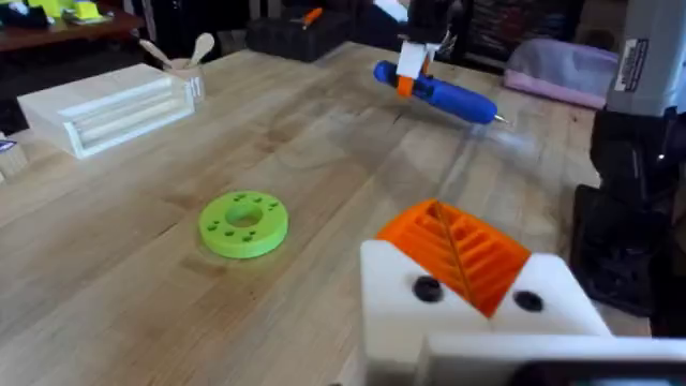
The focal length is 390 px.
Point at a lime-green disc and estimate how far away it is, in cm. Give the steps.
Pixel: (243, 219)
Edge pixels: (198, 224), (287, 224)
Apparent span = 287 - 198 = 89 px
True span ~ 8.9 cm
Depth = focal length * true span / apparent span = 390 * 8.9 / 89 = 39.0 cm
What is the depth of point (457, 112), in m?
0.643
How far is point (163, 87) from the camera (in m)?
0.592
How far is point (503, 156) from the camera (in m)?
0.586
